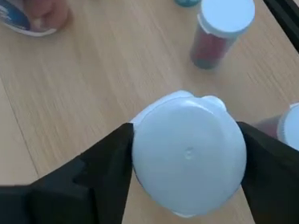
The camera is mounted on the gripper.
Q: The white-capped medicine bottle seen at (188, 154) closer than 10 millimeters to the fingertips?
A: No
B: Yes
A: A
